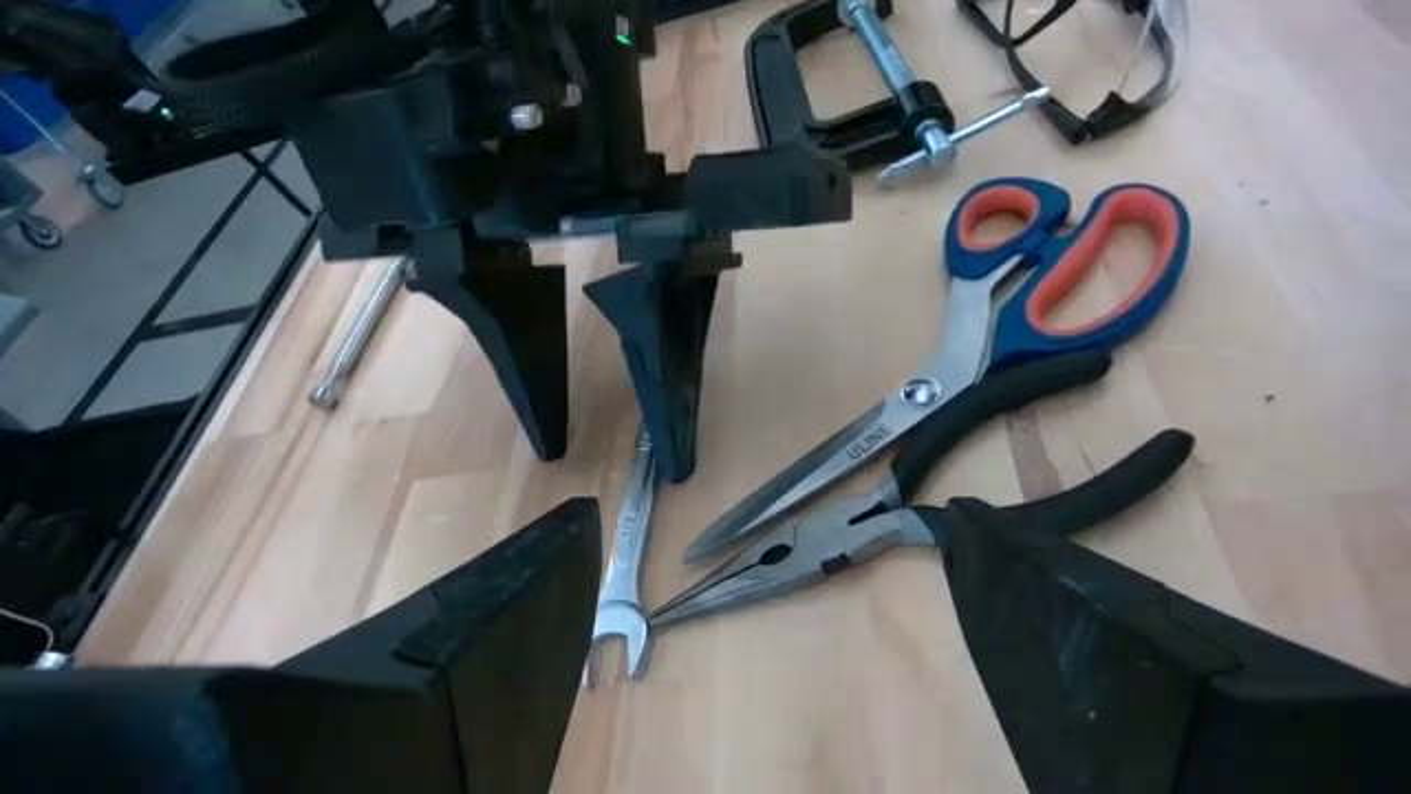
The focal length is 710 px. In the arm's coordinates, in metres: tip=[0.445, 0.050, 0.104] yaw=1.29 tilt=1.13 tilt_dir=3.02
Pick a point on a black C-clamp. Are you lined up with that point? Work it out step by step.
Black C-clamp: at (849, 80)
Where the gripper would land if lowered straight down: (876, 726)
Gap right in the picture ≈ 0.039 m (measured in the arm's xy plane; from this camera angle, the point appears left of the landing spot)
Gap up in the picture ≈ 0.298 m
Picture right, in the arm's axes = (cos(yaw), sin(yaw)) = (cos(1.29), sin(1.29)) = (0.277, 0.961)
Picture up, in the arm's axes = (-sin(yaw), cos(yaw)) = (-0.961, 0.277)
Move = gap right * picture right + gap up * picture up = 0.039 * (0.277, 0.961) + 0.298 * (-0.961, 0.277) = (-0.276, 0.120) m
Target = tip + move = (0.445, 0.050) + (-0.276, 0.120) = (0.169, 0.170) m
Distance to move = sqrt((-0.276)^2 + 0.120^2) = 0.301 m
Lined up (within 0.02 m)? 0.301 >= 0.02, so no
